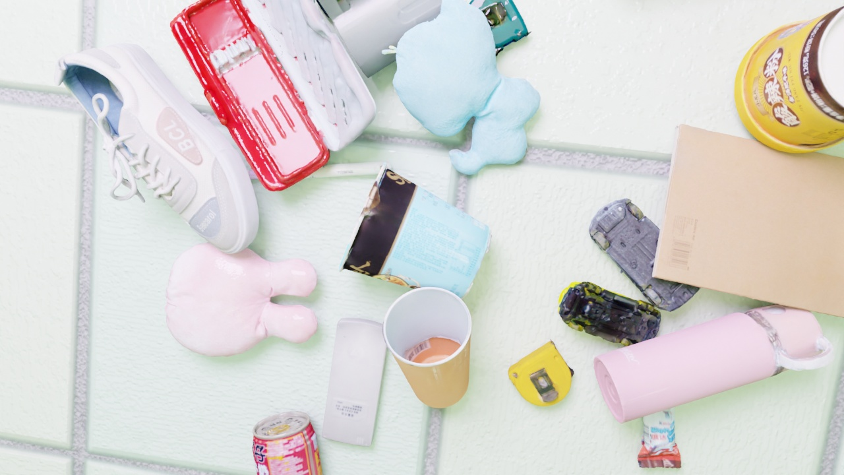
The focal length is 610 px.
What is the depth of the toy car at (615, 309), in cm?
59.9
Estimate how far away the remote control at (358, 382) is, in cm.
64.0
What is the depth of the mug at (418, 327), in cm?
57.3
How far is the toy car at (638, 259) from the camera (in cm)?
58.5
